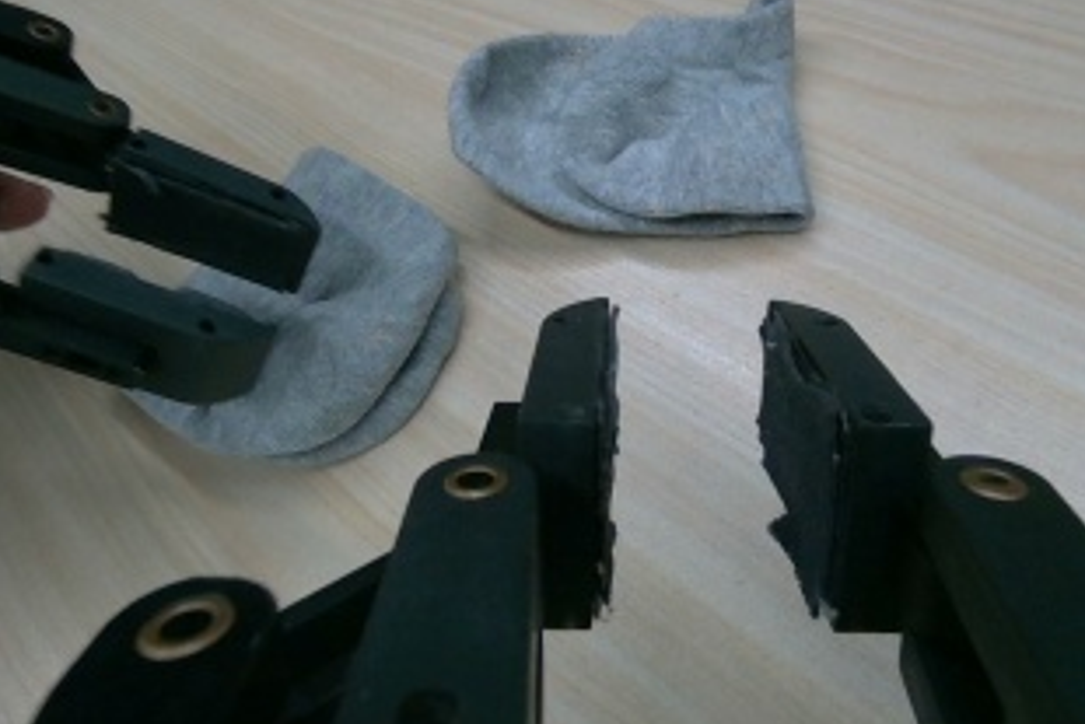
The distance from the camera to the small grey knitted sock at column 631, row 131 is 20.8 centimetres.
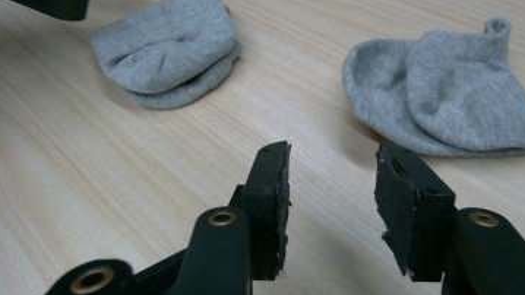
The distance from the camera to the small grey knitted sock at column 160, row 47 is 17.3 centimetres.
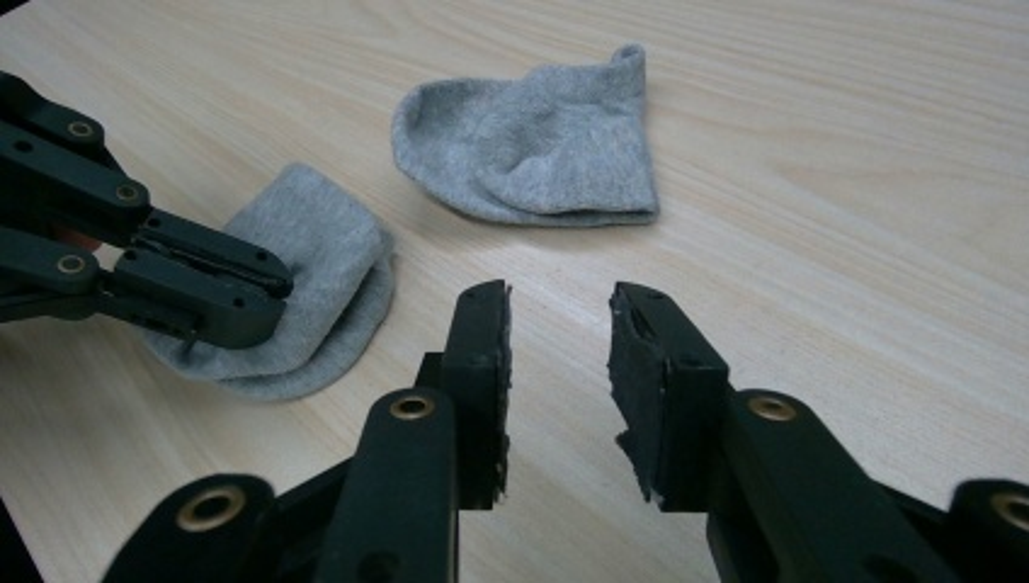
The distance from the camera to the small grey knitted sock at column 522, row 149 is 19.6 centimetres.
